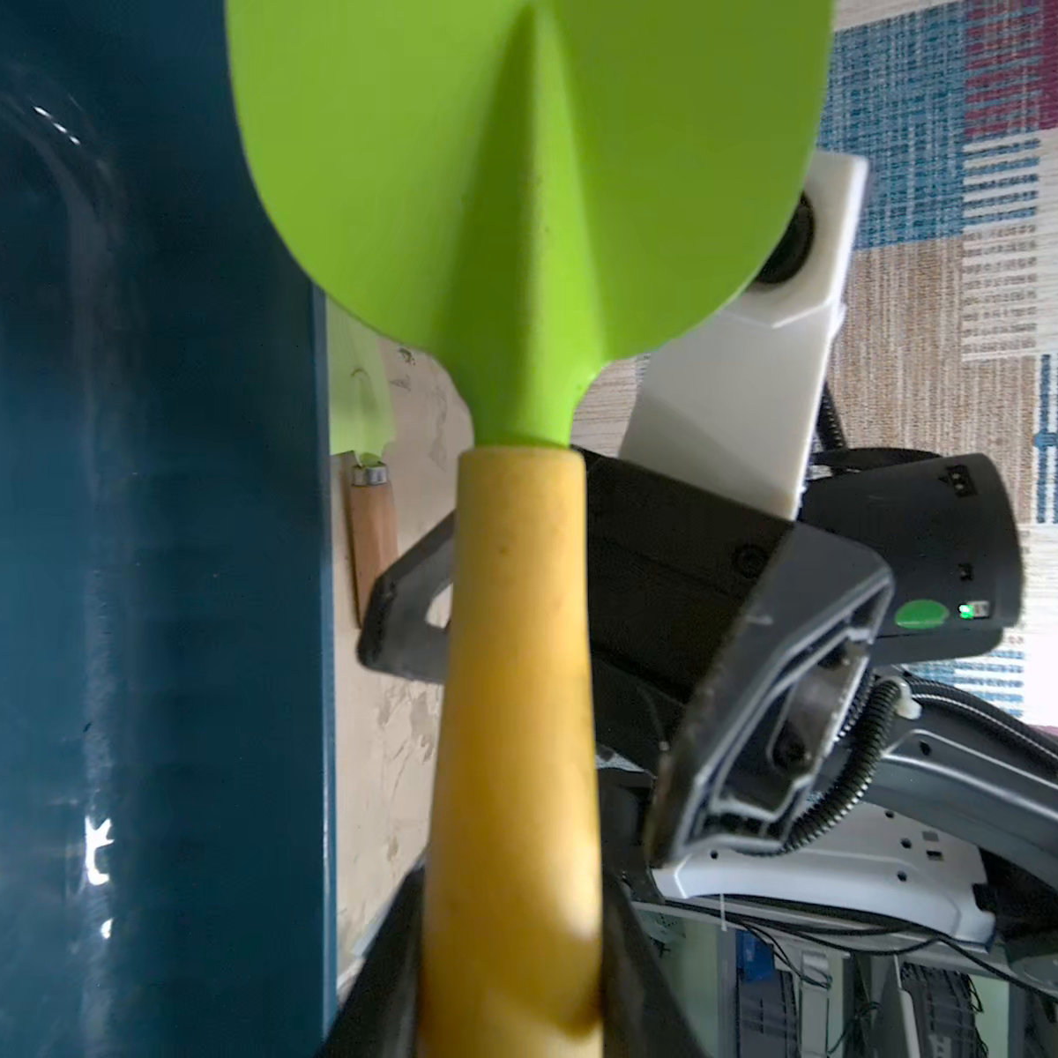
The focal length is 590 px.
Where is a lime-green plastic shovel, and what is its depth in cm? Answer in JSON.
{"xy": [530, 174], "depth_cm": 7.1}
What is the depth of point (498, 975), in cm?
6.6
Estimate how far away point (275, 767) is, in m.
0.185
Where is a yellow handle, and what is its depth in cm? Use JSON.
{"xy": [512, 905], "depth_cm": 6.7}
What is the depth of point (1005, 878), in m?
0.342
